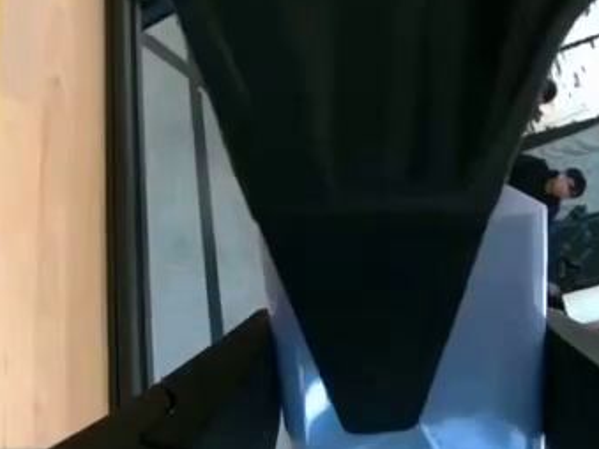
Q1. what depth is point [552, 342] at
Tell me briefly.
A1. Maybe 3.5 in.

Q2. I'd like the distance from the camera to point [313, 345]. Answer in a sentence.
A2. Its depth is about 3.0 in.

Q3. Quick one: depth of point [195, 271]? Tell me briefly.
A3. Approximately 72.7 in.

